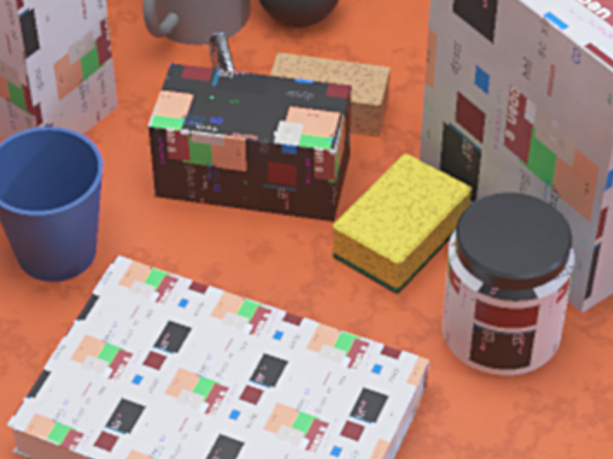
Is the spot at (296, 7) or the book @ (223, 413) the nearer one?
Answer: the book @ (223, 413)
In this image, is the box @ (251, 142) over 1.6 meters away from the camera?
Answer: no
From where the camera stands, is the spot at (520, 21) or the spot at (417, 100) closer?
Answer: the spot at (520, 21)
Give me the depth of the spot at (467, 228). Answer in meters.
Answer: roughly 1.071 meters
